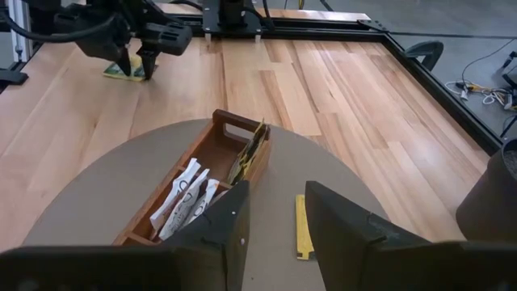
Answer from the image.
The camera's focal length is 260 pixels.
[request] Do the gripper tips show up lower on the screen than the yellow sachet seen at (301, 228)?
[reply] No.
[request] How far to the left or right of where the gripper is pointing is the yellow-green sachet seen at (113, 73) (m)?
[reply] 0.254 m to the left.
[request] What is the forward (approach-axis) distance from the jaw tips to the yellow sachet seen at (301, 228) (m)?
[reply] 0.136 m.
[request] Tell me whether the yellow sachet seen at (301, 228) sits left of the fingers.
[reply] No.
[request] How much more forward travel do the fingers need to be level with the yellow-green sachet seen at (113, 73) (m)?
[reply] 0.362 m.
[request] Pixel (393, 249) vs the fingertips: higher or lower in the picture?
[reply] Lower.
